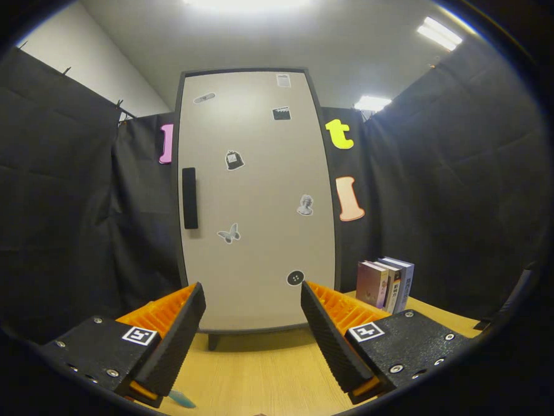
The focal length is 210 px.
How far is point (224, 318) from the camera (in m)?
0.399
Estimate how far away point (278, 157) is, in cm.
44.7
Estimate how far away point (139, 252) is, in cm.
109.4
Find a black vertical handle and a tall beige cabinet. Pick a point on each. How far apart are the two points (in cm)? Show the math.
Black vertical handle: pixel (189, 197), depth ≈ 40.6 cm
Tall beige cabinet: pixel (255, 203), depth ≈ 43.4 cm
Gap across the image ≈ 13.5 cm
Depth gap = 43.4 - 40.6 = 2.8 cm
Distance = √(gap across the image² + depth gap²) = √(13.5² + 2.8²) = 13.8 cm
